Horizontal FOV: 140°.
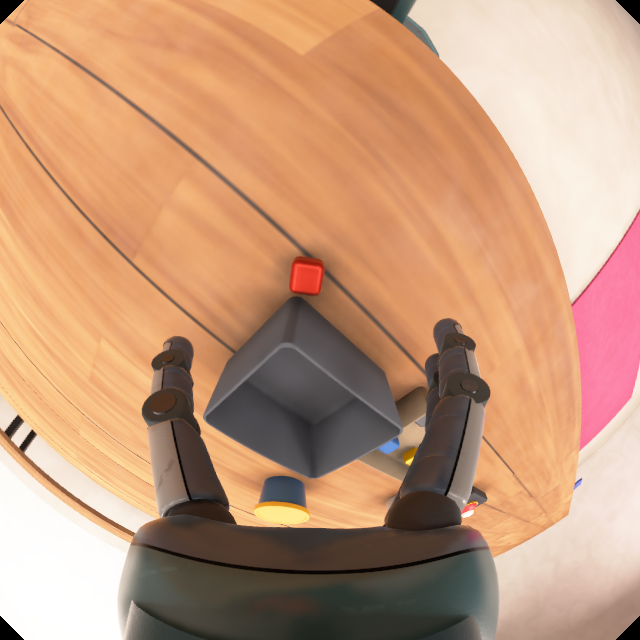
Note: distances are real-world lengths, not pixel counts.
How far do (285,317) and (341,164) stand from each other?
0.442ft

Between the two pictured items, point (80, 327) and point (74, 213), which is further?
point (80, 327)

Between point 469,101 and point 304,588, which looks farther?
point 469,101

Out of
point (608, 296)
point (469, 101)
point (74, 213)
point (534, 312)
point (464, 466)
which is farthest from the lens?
point (608, 296)

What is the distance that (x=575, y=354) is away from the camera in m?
0.290

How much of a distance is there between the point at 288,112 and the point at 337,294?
0.171 metres

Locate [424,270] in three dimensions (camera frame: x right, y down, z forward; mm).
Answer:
(99, -47, 233)

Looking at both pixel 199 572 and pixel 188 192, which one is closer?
pixel 199 572

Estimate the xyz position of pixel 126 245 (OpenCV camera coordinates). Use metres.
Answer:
(-0.202, -0.078, 0.214)

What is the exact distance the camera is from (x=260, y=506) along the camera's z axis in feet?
1.101

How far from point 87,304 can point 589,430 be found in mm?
4364

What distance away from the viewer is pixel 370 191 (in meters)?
0.201

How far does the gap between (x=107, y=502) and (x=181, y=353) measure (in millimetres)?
3748

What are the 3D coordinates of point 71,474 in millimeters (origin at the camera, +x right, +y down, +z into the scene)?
(-2944, 1830, 1702)

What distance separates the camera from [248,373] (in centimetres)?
17.8

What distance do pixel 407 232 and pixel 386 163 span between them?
0.211 feet

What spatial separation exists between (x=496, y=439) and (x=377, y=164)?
0.483 metres

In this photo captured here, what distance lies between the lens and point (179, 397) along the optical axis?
7.5 cm

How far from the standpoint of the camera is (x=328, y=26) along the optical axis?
125 millimetres

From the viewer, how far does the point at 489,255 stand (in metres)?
0.224

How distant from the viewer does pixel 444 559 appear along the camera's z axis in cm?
2.4

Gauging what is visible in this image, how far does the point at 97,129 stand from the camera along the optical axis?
0.151m

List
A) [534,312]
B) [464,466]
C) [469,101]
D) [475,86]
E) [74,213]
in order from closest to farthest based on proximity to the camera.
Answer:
[464,466] < [469,101] < [74,213] < [534,312] < [475,86]
